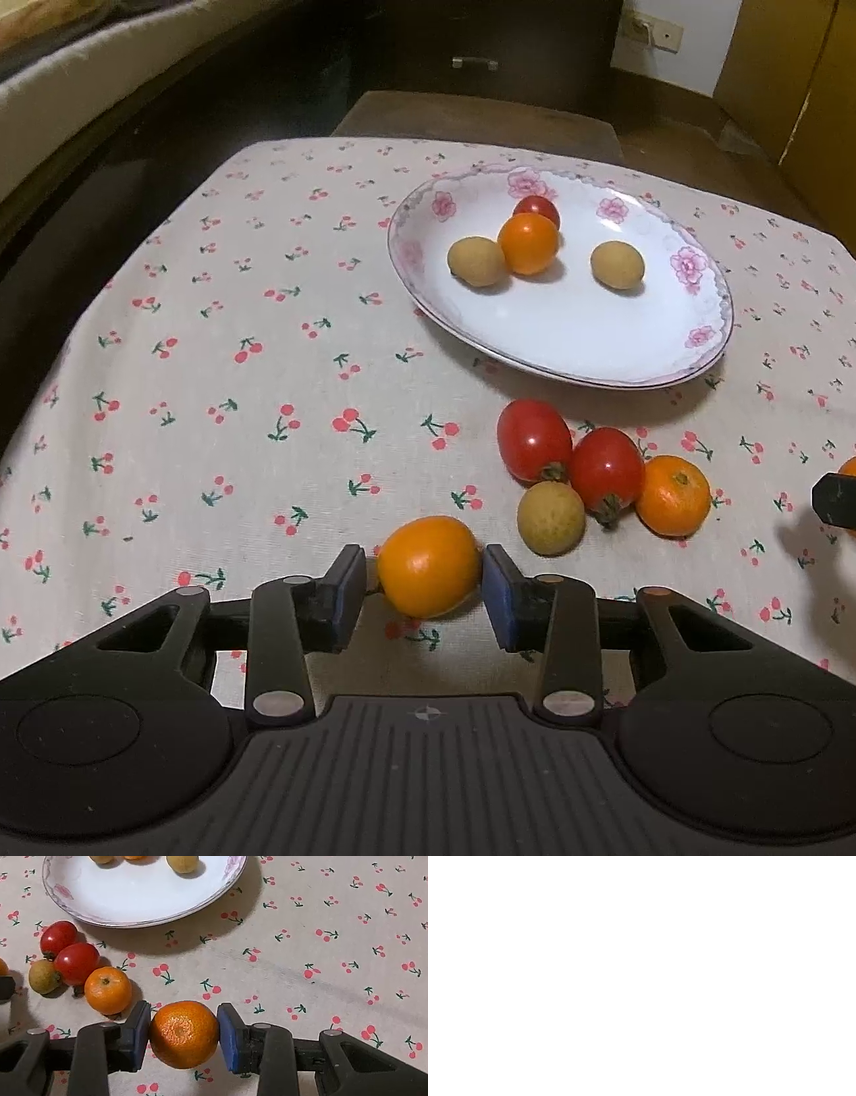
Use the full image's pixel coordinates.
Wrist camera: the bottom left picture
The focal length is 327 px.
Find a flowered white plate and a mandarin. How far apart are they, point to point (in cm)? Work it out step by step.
Flowered white plate: at (134, 897), depth ≈ 28.1 cm
Mandarin: at (108, 989), depth ≈ 21.2 cm
Offset in the image plane ≈ 7.0 cm
Depth offset = 28.1 − 21.2 = 6.9 cm
Total distance = √(offset in the image plane² + depth offset²) = √(7.0² + 6.9²) = 9.8 cm
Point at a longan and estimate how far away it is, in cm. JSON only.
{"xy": [44, 977], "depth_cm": 22.3}
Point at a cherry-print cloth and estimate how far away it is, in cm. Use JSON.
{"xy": [331, 910], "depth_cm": 26.2}
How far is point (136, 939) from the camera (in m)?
0.260
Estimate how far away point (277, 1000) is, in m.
0.220
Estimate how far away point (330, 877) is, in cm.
28.6
